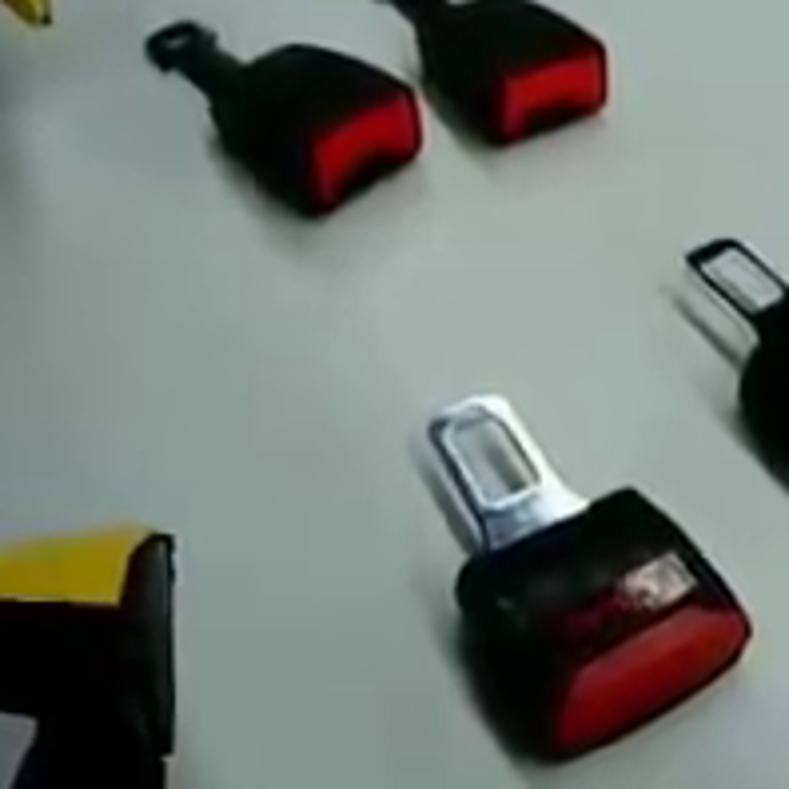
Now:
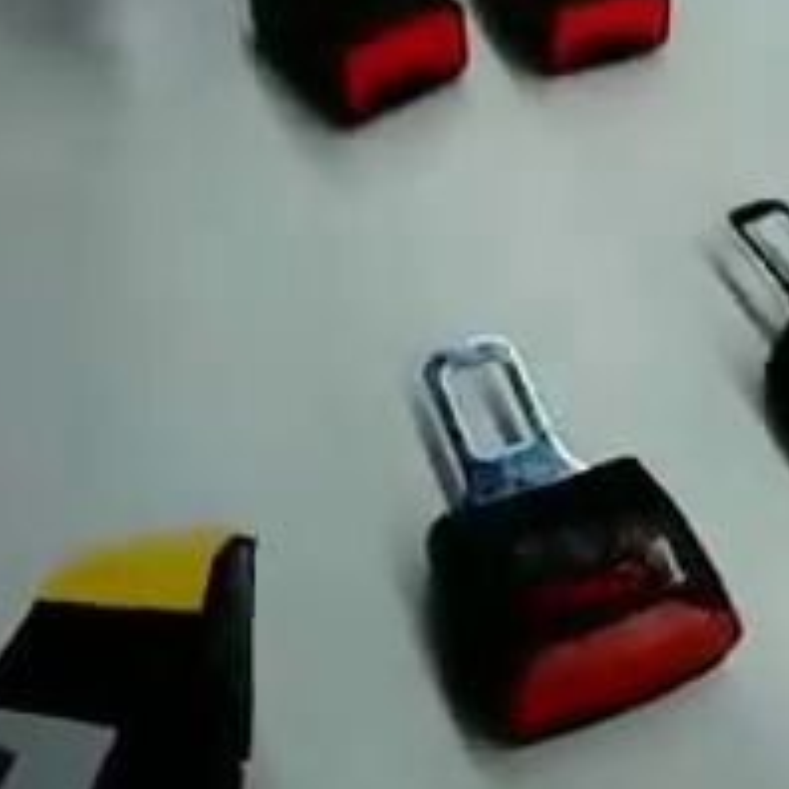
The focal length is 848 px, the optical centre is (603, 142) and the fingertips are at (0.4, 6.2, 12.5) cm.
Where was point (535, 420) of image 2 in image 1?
[536, 467]
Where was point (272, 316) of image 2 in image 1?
[272, 400]
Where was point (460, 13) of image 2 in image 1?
[410, 96]
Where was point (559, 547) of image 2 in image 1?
[575, 577]
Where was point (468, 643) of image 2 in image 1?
[503, 675]
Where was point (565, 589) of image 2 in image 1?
[585, 614]
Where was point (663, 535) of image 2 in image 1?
[671, 553]
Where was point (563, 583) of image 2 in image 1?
[583, 609]
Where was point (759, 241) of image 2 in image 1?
[717, 278]
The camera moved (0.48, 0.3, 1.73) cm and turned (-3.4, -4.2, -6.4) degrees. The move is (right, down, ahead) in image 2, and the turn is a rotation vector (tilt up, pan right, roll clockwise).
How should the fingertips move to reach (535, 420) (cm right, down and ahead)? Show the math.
Match in image 1: (536, 467)
Lens distortion: too large to triangulate
Estimated depth: about 18.6 cm
Right of the camera: about -1.5 cm
Down from the camera: about 6.4 cm
Offset = (right, down, depth) - fingertips = (-1.5, 6.4, 18.6) - (0.4, 6.2, 12.5) = (-1.9, 0.2, 6.1) cm
If I closed now, would that point be between the fingertips? no
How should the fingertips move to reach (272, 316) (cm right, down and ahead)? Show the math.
Match in image 1: (272, 400)
Lens distortion: too large to triangulate
Estimated depth: about 20.7 cm
Right of the camera: about -8.7 cm
Down from the camera: about 4.6 cm
Offset = (right, down, depth) - fingertips = (-8.7, 4.6, 20.7) - (0.4, 6.2, 12.5) = (-9.1, -1.6, 8.2) cm
If I closed now, would that point be between the fingertips? no
